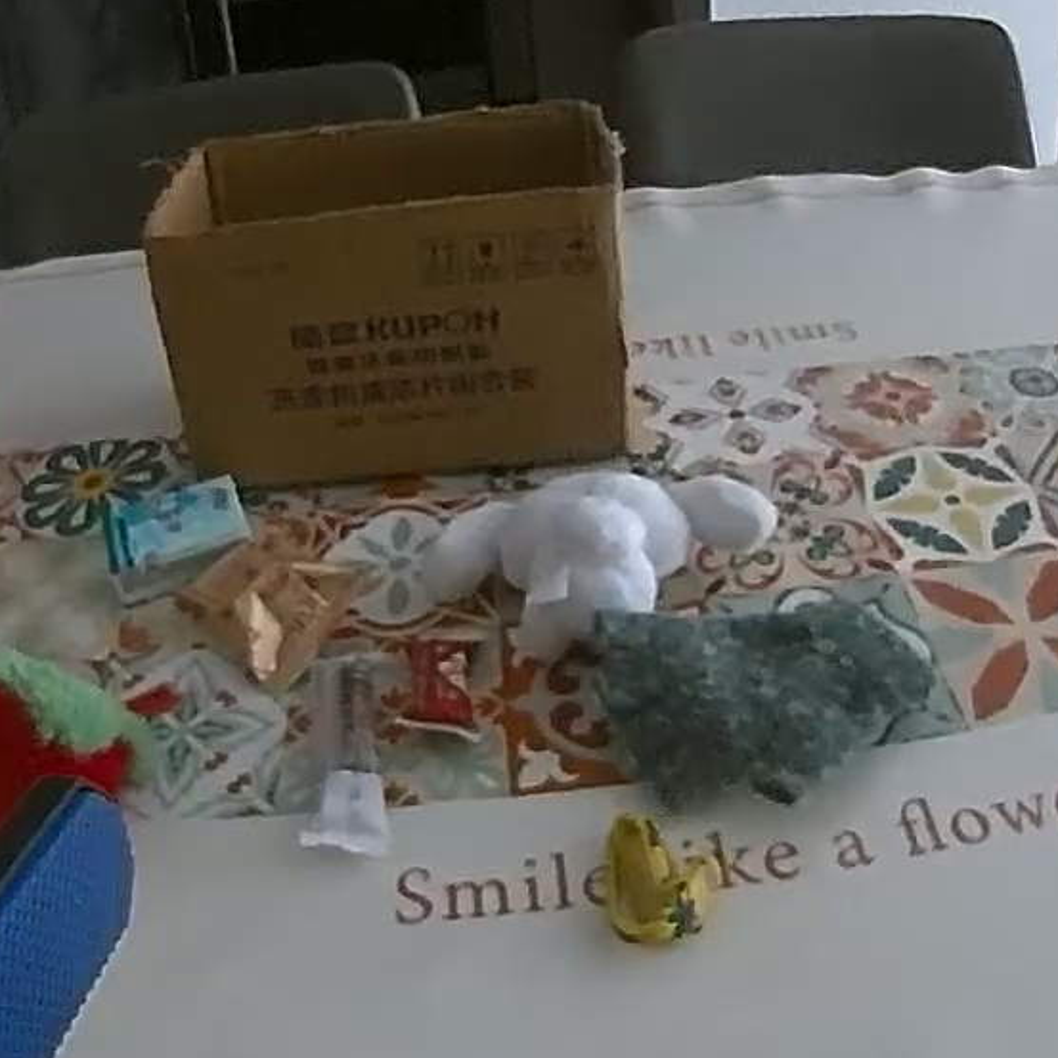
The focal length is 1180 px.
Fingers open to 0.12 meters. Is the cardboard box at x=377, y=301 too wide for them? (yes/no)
yes
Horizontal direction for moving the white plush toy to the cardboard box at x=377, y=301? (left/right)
left
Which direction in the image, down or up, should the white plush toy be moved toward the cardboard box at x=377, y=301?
up
